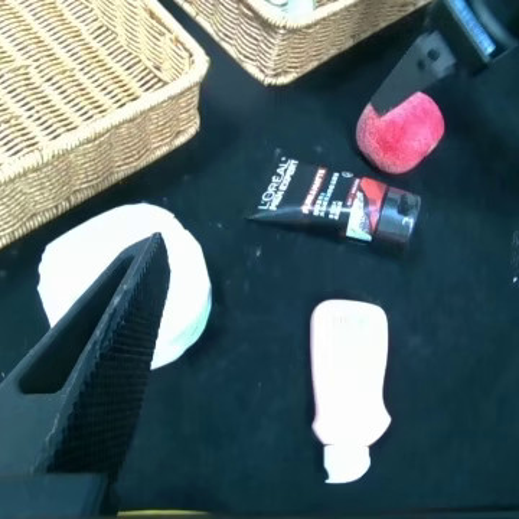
Measure the width of the tube @ column 338, row 203 from the image.
a. 1.6 centimetres
b. 5.3 centimetres
c. 0.8 centimetres
d. 2.9 centimetres
=> b
what length is the tube @ column 338, row 203
a. 12.0 centimetres
b. 17.4 centimetres
c. 5.7 centimetres
d. 8.3 centimetres
=> a
How broad is the pink bottle @ column 348, row 322?
a. 8.6 centimetres
b. 4.6 centimetres
=> b
